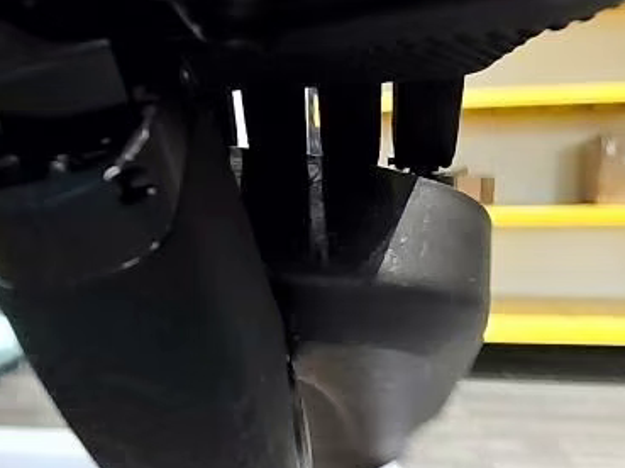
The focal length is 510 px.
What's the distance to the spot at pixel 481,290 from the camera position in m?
0.122 m
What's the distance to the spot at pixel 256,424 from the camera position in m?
0.091 m
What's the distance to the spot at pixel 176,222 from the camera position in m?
0.068 m
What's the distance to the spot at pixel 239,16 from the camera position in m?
0.062 m
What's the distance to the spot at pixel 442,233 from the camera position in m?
0.109 m
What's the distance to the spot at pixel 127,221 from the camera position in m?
0.064 m
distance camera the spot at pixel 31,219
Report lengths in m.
0.061 m
